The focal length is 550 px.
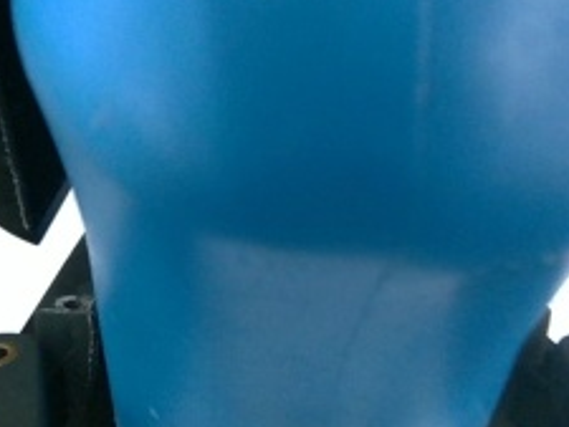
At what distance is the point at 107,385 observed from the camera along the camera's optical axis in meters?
0.08

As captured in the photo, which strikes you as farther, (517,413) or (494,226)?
(517,413)

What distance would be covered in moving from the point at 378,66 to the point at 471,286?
0.073 ft

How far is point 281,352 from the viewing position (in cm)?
5.5

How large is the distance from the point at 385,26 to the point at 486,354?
39mm

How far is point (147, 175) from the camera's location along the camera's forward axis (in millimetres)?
43

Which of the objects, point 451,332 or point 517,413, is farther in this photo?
point 517,413

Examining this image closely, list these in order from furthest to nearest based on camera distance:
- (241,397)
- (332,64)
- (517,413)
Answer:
(517,413)
(241,397)
(332,64)

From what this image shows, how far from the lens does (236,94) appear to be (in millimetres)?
40

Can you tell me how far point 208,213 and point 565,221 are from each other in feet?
0.09

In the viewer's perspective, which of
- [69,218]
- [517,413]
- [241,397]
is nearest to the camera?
[241,397]

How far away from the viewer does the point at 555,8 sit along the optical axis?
0.04 meters

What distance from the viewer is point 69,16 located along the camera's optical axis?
1.59 inches

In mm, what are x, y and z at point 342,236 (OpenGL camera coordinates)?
(4, -2, -45)

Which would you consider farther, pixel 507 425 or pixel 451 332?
pixel 507 425

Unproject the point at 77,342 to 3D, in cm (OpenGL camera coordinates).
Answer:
(-3.0, -1.9, -7.6)

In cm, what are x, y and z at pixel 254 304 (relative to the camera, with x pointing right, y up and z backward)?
(-0.3, -0.8, -5.1)

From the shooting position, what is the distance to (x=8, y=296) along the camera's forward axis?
240mm

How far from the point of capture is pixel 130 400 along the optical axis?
6.8cm

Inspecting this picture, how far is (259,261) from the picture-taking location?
4.7 centimetres

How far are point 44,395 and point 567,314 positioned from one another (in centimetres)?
26.7
